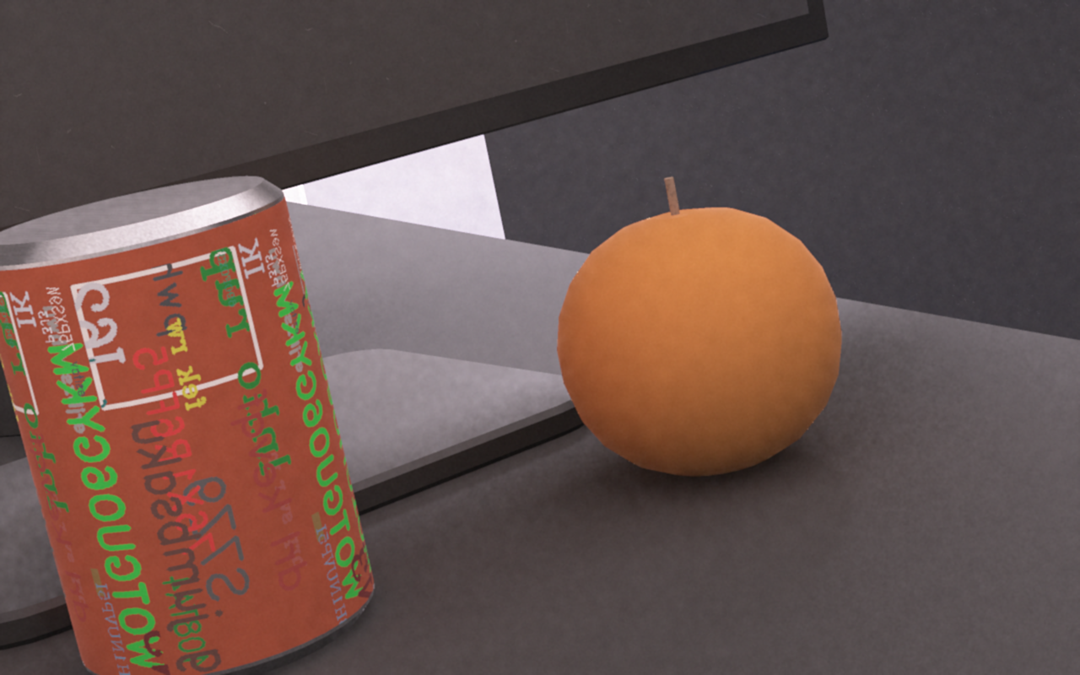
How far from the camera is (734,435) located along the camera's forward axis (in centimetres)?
49.1

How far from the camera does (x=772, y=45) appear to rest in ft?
2.391

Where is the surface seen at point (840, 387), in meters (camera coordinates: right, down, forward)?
(0.093, 0.015, 0.578)

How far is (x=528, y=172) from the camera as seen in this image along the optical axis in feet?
5.323

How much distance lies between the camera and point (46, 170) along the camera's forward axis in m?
0.567

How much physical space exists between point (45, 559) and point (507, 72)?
0.239 meters

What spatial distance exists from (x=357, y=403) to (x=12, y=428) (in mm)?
179

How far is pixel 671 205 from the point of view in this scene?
1.675 feet

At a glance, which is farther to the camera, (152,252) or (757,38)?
(757,38)

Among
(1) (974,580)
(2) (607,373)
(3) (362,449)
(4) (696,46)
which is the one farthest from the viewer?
(4) (696,46)

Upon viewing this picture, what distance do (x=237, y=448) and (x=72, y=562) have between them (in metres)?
0.050

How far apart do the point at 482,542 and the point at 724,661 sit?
121 millimetres

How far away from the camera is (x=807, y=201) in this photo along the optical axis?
1230 millimetres

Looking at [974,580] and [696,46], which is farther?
[696,46]

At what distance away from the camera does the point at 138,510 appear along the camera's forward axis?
1.395ft

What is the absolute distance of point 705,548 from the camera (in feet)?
1.520

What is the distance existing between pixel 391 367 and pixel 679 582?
0.259 m

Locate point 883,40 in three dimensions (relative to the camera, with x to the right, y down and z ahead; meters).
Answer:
(0.203, -0.176, 1.106)

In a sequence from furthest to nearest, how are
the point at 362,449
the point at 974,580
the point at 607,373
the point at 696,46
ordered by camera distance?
the point at 696,46
the point at 362,449
the point at 607,373
the point at 974,580

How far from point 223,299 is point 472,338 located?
33.2cm

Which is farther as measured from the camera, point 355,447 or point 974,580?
point 355,447

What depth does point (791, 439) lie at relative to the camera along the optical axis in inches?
19.86

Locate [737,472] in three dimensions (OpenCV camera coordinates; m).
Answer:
(0.055, 0.037, 0.517)
